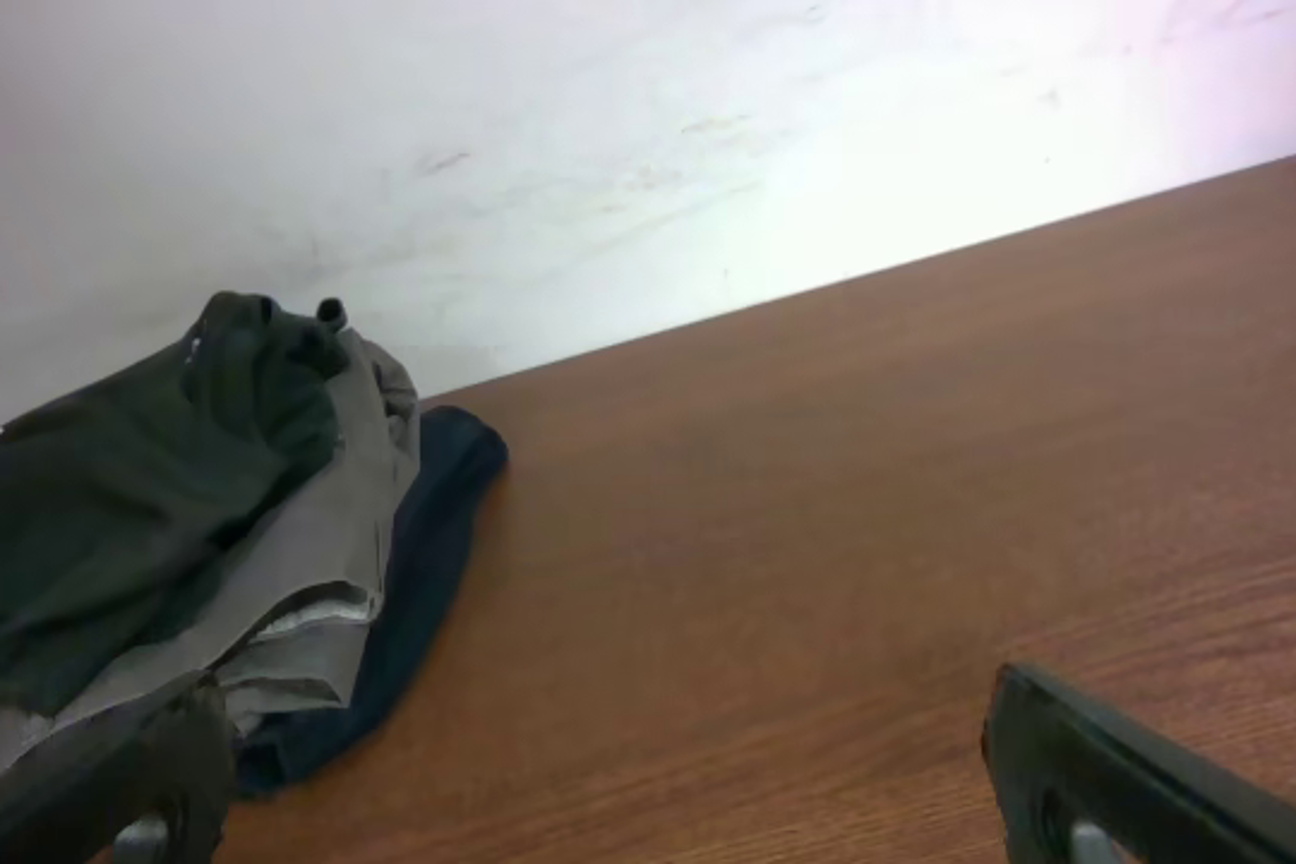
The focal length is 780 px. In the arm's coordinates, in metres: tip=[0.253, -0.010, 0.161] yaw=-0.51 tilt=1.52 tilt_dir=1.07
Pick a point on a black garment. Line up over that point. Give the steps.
Black garment: pixel (49, 567)
Where the gripper would land: below the image
Offset right in the image: about -0.243 m
Offset up in the image: about 0.171 m
Image right, in the arm's axes = (cos(yaw), sin(yaw)) = (cos(-0.51), sin(-0.51)) = (0.873, -0.488)
Image up, in the arm's axes = (-sin(yaw), cos(yaw)) = (0.488, 0.873)
Move = offset right * image right + offset up * image up = -0.243 * (0.873, -0.488) + 0.171 * (0.488, 0.873) = (-0.129, 0.268) m
Goal = tip + move = (0.253, -0.010) + (-0.129, 0.268) = (0.124, 0.258) m
Distance to move = sqrt((-0.129)^2 + 0.268^2) = 0.297 m
Lined up already (within 0.02 m)? 0.297 >= 0.02, so no
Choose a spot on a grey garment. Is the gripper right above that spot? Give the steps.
Grey garment: pixel (315, 548)
Where the gripper would land: below the image
Offset right in the image: about -0.145 m
Offset up in the image: about 0.186 m
Image right, in the arm's axes = (cos(yaw), sin(yaw)) = (cos(-0.51), sin(-0.51)) = (0.873, -0.488)
Image up, in the arm's axes = (-sin(yaw), cos(yaw)) = (0.488, 0.873)
Move = offset right * image right + offset up * image up = -0.145 * (0.873, -0.488) + 0.186 * (0.488, 0.873) = (-0.036, 0.233) m
Goal = tip + move = (0.253, -0.010) + (-0.036, 0.233) = (0.217, 0.223) m
Distance to move = sqrt((-0.036)^2 + 0.233^2) = 0.236 m
Lined up (within 0.02 m)? 0.236 >= 0.02, so no
